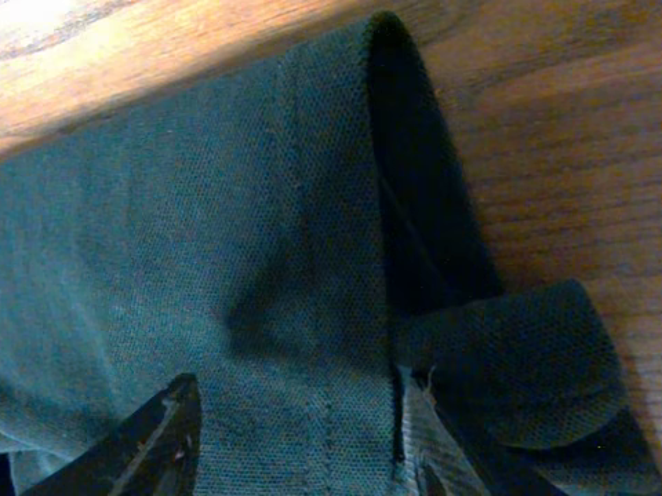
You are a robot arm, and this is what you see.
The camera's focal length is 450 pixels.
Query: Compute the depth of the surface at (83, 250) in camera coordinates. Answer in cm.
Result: 11.7 cm, roughly.
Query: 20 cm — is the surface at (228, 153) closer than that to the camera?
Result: yes
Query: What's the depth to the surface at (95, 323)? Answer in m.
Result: Around 0.117 m.
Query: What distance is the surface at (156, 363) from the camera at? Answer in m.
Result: Close to 0.107 m.
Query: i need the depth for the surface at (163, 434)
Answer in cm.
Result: About 6.9 cm.
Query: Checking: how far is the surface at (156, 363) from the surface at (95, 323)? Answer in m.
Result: Somewhere around 0.024 m.
